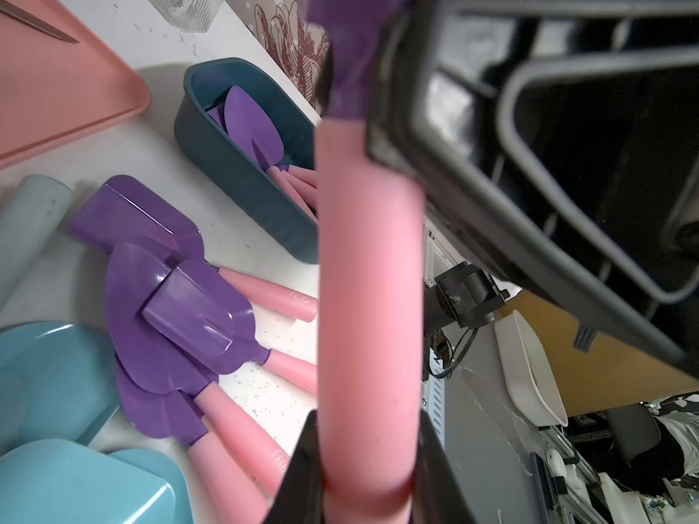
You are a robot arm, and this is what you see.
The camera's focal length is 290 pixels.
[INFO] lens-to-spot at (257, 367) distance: 275 mm
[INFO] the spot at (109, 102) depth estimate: 288 mm
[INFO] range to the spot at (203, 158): 311 mm
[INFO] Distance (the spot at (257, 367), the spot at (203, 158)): 203 mm
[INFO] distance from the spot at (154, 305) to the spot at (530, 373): 682 mm
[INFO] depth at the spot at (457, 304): 413 mm
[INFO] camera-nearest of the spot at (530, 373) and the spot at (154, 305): The spot at (154, 305)
